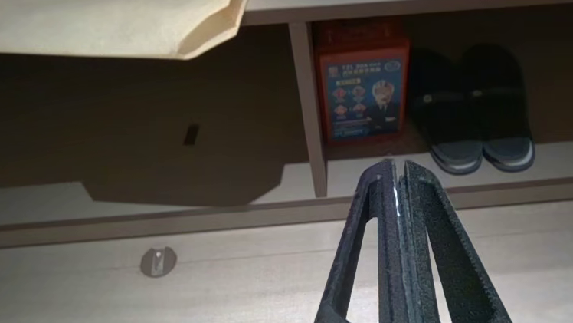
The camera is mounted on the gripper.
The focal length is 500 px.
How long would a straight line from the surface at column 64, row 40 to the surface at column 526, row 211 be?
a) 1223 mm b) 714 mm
b
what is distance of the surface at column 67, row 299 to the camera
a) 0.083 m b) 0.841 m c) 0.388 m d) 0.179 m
b
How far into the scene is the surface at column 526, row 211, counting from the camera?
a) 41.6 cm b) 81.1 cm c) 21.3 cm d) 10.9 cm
b
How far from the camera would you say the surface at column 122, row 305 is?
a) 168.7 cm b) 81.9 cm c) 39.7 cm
b
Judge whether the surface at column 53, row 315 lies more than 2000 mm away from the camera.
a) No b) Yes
a
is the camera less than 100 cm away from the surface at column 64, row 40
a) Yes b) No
a
